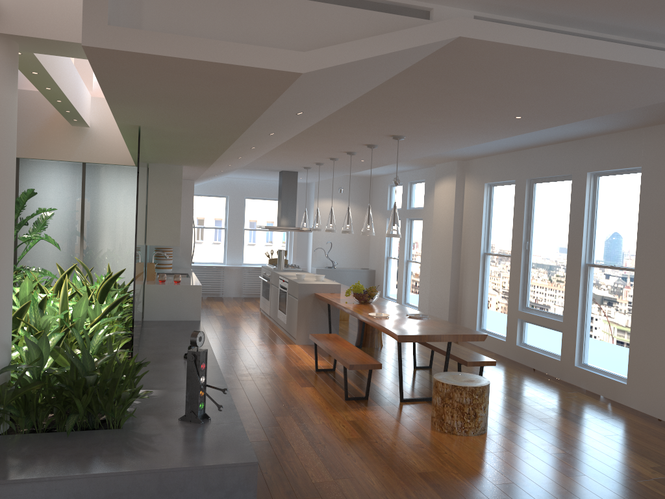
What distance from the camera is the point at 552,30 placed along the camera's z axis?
2.99m

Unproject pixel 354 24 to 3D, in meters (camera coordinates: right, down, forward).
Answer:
(0.10, -1.04, 2.66)

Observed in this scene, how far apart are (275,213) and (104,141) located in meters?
5.65

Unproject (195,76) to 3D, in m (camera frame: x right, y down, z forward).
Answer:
(-0.62, -0.78, 2.61)

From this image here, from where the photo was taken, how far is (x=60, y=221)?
725cm

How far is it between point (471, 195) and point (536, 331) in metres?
2.36

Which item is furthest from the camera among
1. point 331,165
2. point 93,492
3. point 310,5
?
point 331,165

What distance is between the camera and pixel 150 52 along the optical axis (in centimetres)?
229

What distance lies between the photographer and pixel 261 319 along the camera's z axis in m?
9.68

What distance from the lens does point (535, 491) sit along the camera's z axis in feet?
12.0

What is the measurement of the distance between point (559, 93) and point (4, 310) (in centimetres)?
358

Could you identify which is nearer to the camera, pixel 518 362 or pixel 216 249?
pixel 518 362

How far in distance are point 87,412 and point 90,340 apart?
943 millimetres

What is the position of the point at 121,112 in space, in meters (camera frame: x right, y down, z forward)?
(-1.32, -0.86, 3.59)

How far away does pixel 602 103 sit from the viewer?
152 inches

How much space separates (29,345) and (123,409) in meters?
0.67

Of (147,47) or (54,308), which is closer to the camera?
(147,47)

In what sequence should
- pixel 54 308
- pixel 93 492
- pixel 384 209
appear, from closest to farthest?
1. pixel 93 492
2. pixel 54 308
3. pixel 384 209

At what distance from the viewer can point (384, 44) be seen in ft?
8.41

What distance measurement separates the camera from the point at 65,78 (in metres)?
5.30

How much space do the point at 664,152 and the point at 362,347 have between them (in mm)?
4265

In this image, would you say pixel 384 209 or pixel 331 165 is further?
pixel 384 209

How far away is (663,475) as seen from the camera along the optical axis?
3991 mm
